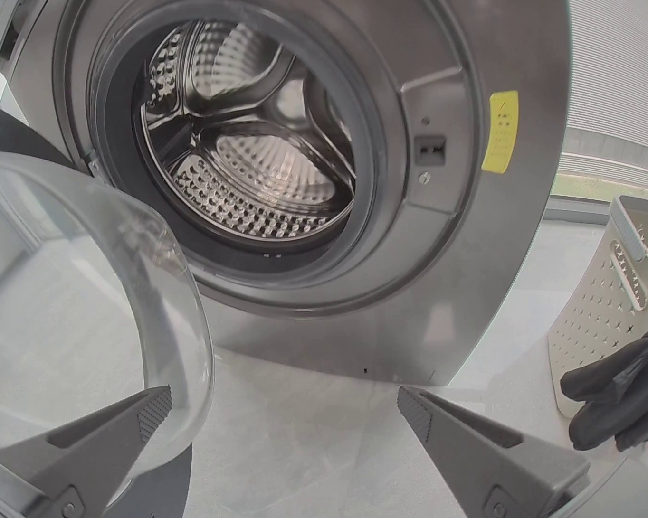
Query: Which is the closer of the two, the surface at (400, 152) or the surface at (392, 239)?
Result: The surface at (400, 152) is closer.
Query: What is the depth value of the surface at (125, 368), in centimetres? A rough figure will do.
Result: I'd estimate 57cm.
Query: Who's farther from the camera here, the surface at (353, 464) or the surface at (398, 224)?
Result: The surface at (353, 464) is farther.
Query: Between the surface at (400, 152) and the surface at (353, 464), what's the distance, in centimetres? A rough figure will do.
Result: Somewhere around 50cm.
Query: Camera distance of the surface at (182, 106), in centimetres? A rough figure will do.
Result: 42cm from the camera.
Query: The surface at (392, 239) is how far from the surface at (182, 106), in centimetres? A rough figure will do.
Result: roughly 51cm
